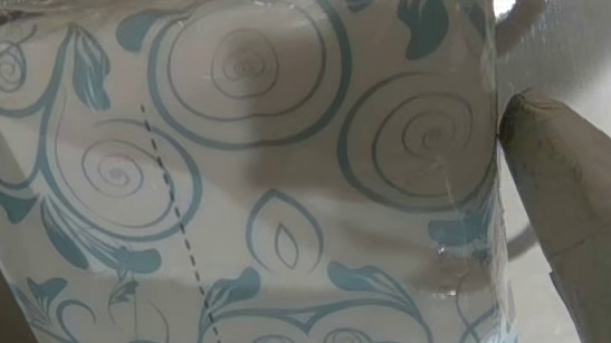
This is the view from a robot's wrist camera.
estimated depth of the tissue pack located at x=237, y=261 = 11.8cm
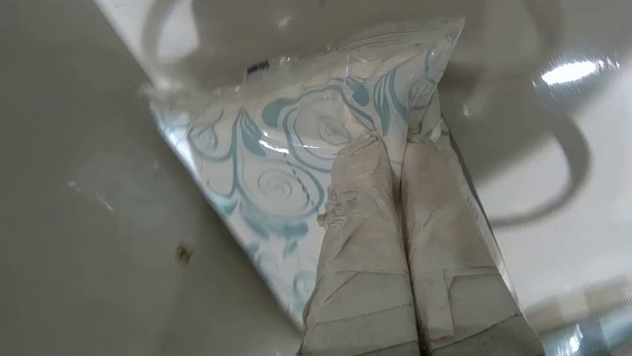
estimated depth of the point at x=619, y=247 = 18.8cm
